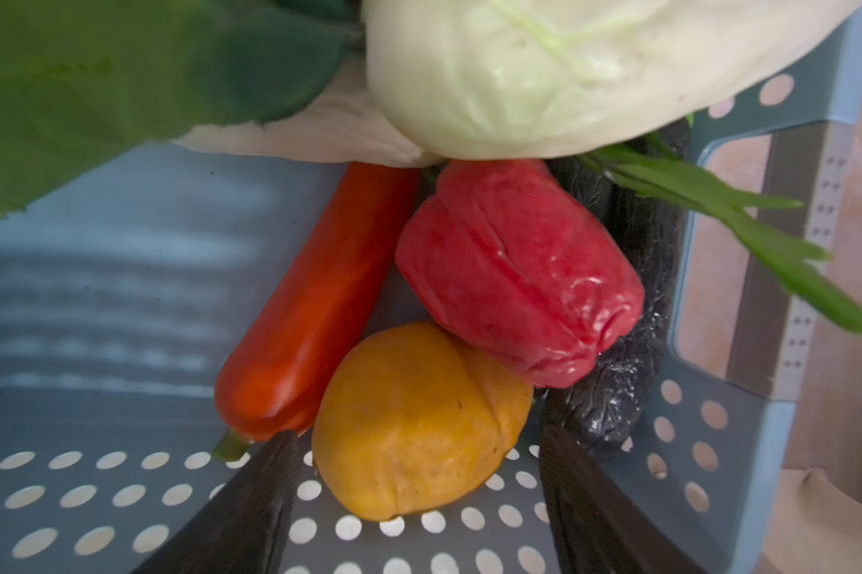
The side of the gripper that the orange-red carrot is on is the left.
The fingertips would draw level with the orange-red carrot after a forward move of 0.040 meters.
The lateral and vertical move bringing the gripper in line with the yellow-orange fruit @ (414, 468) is 0.000 meters right and 0.003 meters down.
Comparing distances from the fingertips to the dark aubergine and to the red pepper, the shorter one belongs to the red pepper.
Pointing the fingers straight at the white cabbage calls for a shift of 0.028 meters right and 0.091 meters up.
